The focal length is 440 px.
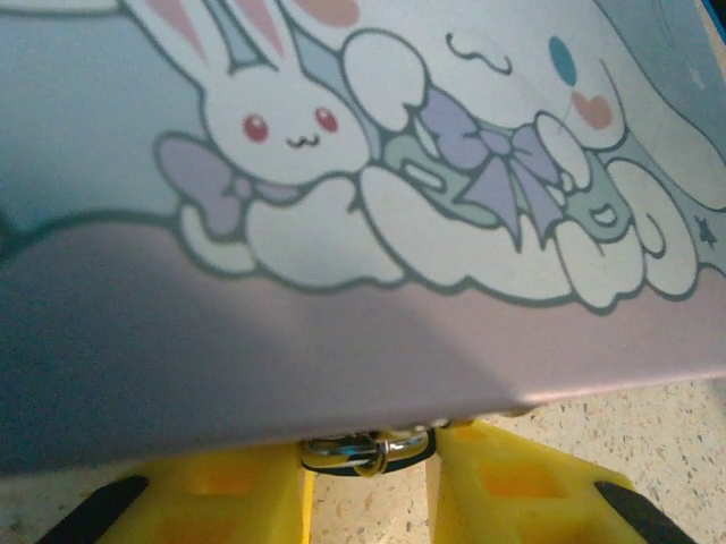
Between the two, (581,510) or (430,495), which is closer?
(581,510)

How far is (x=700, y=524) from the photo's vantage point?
17.5 cm

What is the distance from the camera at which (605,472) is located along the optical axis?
6.5 cm

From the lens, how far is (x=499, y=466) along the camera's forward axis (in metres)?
0.07

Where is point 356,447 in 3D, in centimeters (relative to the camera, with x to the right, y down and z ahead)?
(-0.1, 3.0, 7.5)

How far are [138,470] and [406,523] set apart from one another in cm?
7.4

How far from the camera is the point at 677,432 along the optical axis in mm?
186

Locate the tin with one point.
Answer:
(340, 170)

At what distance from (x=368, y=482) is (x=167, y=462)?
0.190ft

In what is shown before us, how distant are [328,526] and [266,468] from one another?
0.154ft

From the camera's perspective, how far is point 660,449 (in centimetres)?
17.7

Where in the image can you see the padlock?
[363,451]

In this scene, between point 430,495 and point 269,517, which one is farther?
point 430,495

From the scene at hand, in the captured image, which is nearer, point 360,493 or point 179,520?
point 179,520

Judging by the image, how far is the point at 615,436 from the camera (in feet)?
0.54

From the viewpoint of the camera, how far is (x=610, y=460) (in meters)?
0.16

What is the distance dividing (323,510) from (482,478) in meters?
0.05

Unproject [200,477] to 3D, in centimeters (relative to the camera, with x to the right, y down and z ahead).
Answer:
(-2.5, 3.2, 6.8)

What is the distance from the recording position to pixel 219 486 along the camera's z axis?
0.07 meters
